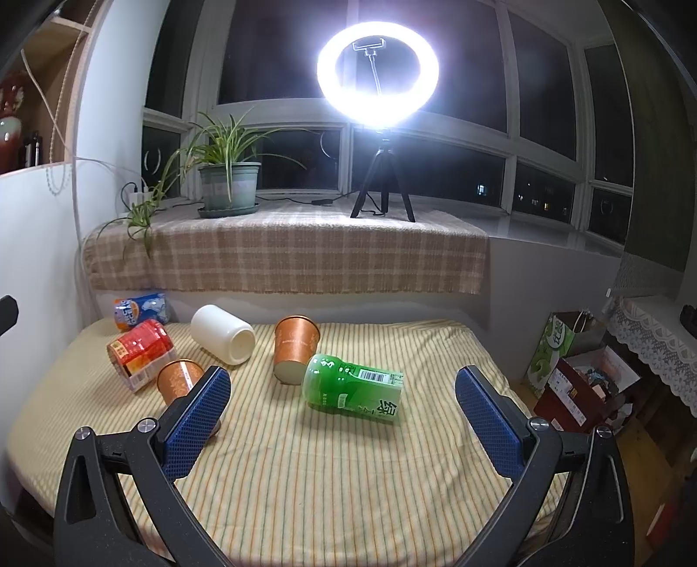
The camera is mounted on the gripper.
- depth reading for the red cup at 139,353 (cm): 27.9
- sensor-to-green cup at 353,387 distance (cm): 28.6
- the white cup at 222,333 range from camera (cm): 35.1
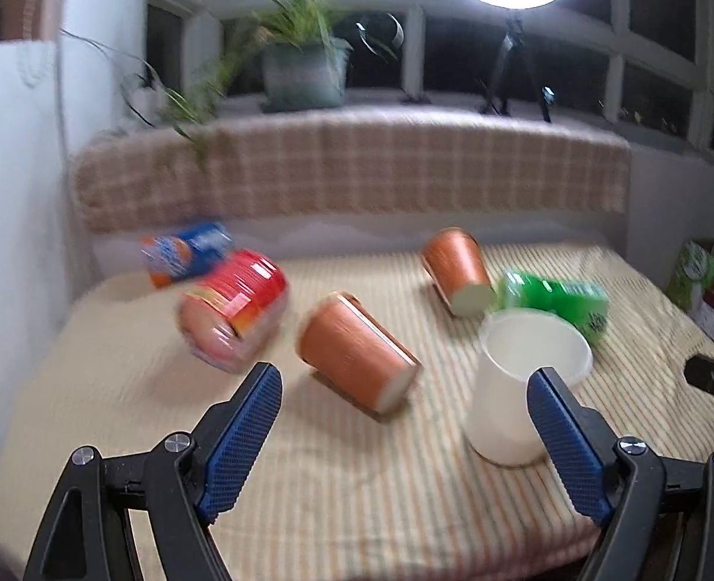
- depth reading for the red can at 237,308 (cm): 29.5
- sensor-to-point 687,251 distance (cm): 57.2
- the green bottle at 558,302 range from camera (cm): 30.9
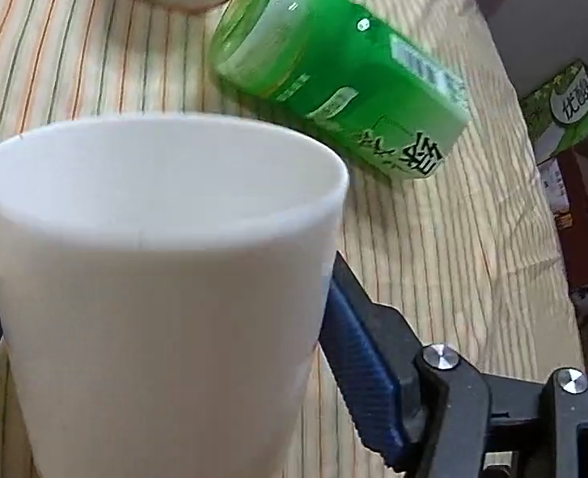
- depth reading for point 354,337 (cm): 9.6
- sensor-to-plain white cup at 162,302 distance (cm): 6.9
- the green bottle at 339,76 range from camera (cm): 19.2
